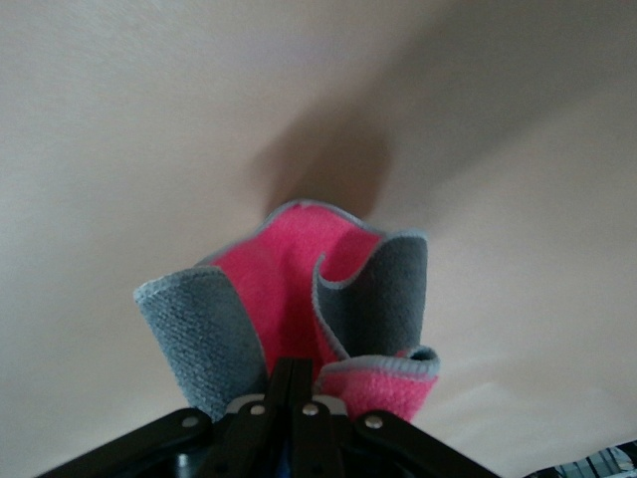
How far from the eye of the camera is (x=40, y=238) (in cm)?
27.5

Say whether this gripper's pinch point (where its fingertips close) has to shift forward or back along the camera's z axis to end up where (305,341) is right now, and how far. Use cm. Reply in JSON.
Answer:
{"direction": "forward", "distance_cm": 3.4}

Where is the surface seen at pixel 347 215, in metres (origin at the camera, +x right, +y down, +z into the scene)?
(0.018, -0.017, 0.264)

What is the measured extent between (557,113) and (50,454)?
67.8 centimetres

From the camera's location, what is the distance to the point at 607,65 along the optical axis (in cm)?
21.5

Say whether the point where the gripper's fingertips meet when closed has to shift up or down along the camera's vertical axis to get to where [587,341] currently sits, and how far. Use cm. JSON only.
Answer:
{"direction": "down", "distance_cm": 4.3}

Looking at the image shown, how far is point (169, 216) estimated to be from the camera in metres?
0.268

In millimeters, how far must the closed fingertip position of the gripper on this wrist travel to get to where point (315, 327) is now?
37

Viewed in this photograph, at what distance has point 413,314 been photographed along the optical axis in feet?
0.609

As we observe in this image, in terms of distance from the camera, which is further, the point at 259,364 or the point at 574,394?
the point at 574,394

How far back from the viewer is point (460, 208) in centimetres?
27.5

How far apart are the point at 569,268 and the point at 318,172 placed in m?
0.231

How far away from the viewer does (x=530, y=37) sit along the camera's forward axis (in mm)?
204

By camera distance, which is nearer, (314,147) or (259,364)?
(259,364)

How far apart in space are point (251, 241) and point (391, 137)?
10.7 cm

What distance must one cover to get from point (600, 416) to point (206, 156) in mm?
586

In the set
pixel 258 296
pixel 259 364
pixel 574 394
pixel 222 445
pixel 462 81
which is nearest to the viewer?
pixel 222 445

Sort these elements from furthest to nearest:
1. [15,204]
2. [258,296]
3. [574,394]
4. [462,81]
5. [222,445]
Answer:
[574,394] → [15,204] → [462,81] → [258,296] → [222,445]

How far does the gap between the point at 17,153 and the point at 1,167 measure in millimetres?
17

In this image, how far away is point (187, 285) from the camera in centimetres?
15.0

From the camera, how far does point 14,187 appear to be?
0.812ft

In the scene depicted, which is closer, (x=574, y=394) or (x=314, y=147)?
(x=314, y=147)

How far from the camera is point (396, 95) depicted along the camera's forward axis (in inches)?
8.71

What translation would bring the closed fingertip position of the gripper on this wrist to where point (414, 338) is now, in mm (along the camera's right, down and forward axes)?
(55, -13, 19)

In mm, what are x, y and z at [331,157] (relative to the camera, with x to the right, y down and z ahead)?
(7, -53, 245)

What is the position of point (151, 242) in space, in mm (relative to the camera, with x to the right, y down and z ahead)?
(-124, 1, 282)

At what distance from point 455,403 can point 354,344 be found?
0.343 metres
